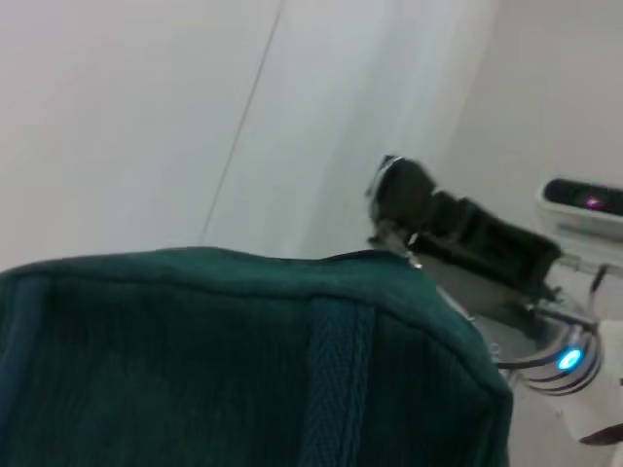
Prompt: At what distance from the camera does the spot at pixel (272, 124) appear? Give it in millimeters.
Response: 713 millimeters

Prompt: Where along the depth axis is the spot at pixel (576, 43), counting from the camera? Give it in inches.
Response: 57 inches

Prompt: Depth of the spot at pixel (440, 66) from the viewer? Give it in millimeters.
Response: 1200 millimeters

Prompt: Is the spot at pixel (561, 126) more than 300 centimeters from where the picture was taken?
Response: No

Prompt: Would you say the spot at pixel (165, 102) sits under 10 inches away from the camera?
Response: No

